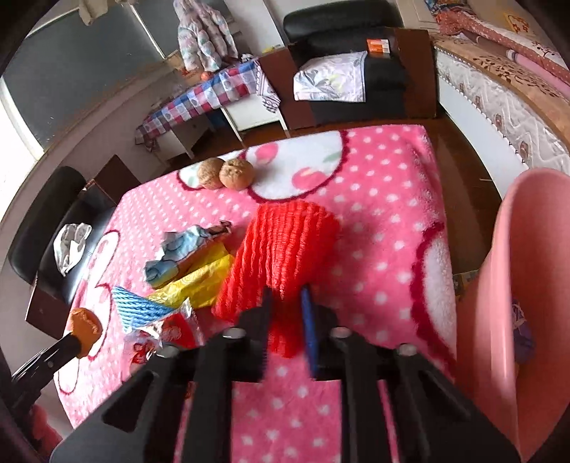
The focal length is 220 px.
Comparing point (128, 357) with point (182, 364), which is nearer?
point (182, 364)

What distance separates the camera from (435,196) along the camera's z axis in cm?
13.5

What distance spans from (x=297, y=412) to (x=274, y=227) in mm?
114

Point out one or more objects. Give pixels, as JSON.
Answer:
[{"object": "red foam net", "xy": [285, 249]}]

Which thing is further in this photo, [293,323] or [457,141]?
[457,141]

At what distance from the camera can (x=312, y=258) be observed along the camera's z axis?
0.126 meters

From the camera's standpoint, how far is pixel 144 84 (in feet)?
4.503

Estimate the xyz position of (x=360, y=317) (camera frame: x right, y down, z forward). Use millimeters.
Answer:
(42, 46, 112)

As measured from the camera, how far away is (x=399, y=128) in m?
0.178

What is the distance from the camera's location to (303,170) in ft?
0.662

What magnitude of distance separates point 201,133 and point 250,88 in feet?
2.874

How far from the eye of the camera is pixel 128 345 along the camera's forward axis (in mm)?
117

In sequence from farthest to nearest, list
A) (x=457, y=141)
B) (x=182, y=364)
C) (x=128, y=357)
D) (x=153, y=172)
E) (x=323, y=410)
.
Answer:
1. (x=153, y=172)
2. (x=457, y=141)
3. (x=128, y=357)
4. (x=323, y=410)
5. (x=182, y=364)

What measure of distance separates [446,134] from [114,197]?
1668 mm

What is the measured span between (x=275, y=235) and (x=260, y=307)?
49 millimetres

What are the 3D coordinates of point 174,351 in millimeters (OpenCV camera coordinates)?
(-41, 43, 65)

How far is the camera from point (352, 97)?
3.026 feet

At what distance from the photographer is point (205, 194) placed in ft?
0.810
